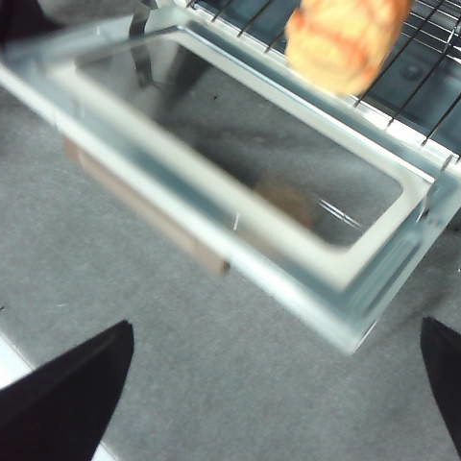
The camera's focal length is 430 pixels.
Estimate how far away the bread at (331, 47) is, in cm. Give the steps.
Actual size ≈ 6.2 cm
Edges: (286, 47), (391, 47)
Size in pixels = 391 − 286 = 105 px
Distance = focal length × actual size / size in pixels = 430 × 6.2 / 105 = 25.4 cm
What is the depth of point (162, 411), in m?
0.303
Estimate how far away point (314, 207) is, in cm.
34.3
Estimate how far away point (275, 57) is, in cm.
33.7
